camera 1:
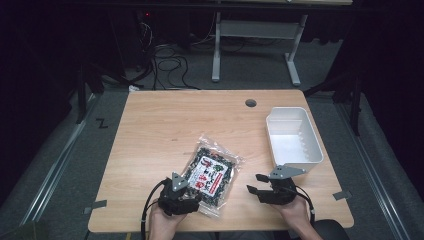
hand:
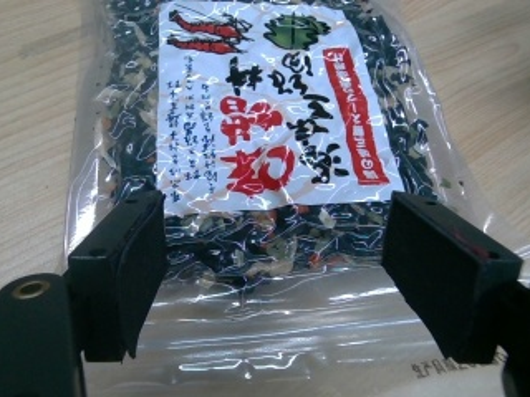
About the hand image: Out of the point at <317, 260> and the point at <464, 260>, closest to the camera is the point at <464, 260>.
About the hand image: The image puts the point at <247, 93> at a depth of 16.1 centimetres.
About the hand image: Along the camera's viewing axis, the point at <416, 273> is 8.7 centimetres out.
